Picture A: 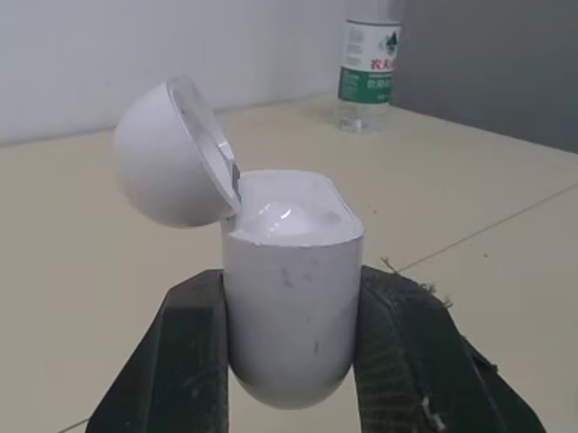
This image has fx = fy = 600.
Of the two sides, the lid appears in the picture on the left.
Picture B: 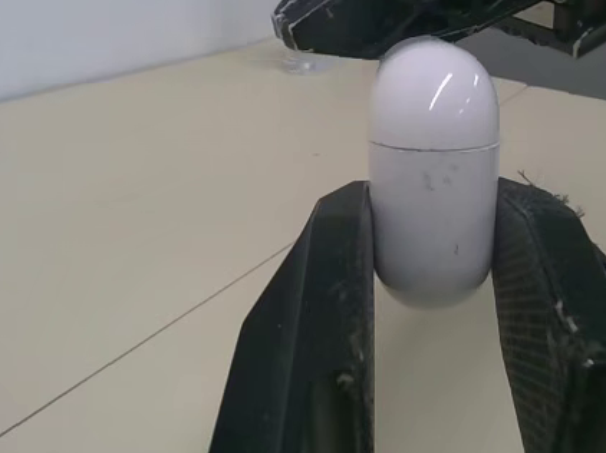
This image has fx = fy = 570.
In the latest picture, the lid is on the right.
